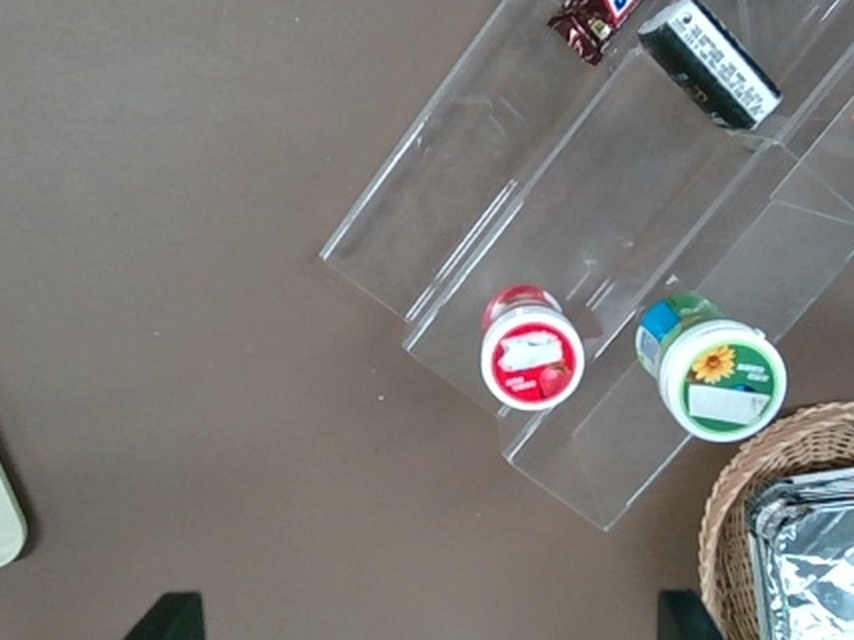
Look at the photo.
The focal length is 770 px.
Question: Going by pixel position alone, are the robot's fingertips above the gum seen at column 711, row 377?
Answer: no

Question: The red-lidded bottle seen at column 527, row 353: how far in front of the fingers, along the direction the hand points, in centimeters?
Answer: 25.4 cm

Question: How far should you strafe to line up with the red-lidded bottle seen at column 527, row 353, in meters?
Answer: 0.031 m right

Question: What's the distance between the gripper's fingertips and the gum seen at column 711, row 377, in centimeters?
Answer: 22.4 cm

